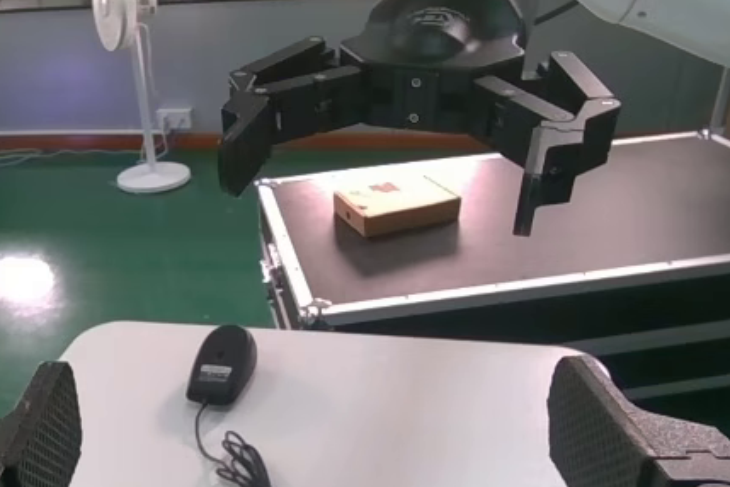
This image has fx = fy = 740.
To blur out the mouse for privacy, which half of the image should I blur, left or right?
left

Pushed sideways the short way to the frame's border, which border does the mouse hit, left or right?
left

